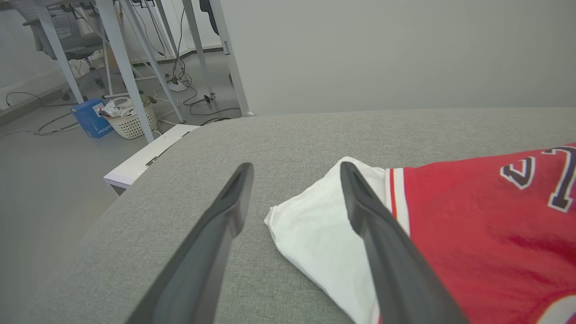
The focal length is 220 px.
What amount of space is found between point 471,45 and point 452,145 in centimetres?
36.4

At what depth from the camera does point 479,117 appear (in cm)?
32.3

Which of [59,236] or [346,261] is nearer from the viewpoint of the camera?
[346,261]

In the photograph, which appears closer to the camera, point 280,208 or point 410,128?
point 280,208

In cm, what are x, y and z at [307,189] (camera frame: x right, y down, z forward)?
(2.2, 3.8, 23.9)

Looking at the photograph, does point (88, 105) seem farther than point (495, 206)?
Yes

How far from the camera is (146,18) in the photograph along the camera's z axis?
2.151 metres

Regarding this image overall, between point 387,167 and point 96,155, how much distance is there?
1.529 m

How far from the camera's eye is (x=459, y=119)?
32.1 centimetres

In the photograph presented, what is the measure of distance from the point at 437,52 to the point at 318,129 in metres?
0.379

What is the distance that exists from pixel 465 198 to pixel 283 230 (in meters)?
0.152

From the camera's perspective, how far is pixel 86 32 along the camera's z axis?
75.36 inches

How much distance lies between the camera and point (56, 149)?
1367 millimetres

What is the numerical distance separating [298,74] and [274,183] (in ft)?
1.416

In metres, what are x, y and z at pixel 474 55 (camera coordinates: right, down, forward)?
(0.419, -0.222, 0.475)

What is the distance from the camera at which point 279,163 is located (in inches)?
11.37

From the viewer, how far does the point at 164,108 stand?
5.109ft

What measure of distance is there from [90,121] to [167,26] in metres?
1.240

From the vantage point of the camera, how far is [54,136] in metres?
1.544

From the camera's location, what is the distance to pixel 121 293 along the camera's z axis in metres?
0.187

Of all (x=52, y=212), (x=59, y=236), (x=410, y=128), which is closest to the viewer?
(x=410, y=128)

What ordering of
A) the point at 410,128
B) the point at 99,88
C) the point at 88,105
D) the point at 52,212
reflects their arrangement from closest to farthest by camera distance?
the point at 410,128, the point at 52,212, the point at 88,105, the point at 99,88

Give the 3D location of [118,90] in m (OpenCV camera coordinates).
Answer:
(-1.605, -0.613, 2.042)
